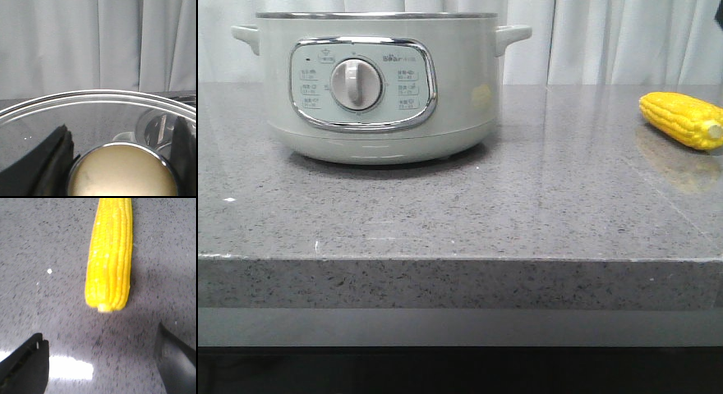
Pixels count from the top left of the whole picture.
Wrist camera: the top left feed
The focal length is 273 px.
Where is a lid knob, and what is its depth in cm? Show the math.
Position in the image: (124, 189)
Edge pixels: (67, 187), (180, 187)
Size in the image = 180 − 67 = 113 px
Actual size ≈ 4.0 cm
Depth = focal length × actual size / size in the image = 273 × 4.0 / 113 = 9.7 cm
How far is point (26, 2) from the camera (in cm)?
66.8
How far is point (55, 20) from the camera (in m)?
0.699
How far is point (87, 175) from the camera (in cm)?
9.7
